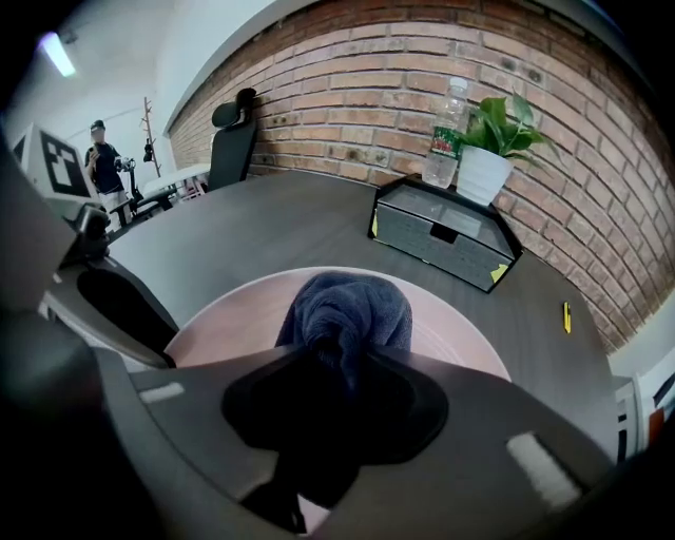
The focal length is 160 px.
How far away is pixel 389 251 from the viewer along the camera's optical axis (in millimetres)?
225

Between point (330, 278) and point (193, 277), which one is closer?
point (330, 278)

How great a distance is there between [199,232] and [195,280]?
133mm

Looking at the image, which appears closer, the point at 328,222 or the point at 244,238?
the point at 244,238

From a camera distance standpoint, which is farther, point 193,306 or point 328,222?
point 328,222

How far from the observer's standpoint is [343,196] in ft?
1.253

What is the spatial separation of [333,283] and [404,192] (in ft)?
0.741

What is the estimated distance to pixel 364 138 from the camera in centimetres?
41.0

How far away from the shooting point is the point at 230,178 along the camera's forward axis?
22.89 inches

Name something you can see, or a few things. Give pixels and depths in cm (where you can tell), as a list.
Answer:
- potted plant (490, 149)
- dark blue cloth (343, 301): 10.3 cm
- black box (443, 237): 17.8 cm

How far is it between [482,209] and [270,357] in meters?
0.377

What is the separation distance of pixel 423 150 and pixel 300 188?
357 millimetres

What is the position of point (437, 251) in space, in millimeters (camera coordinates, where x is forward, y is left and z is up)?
(192, -133, 16)

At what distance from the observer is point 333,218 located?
28.7cm

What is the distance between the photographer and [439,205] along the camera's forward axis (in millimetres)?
231

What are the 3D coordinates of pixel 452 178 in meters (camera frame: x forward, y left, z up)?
(0.281, -0.255, 0.188)

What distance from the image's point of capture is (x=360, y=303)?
0.106m

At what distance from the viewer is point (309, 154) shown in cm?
54.0
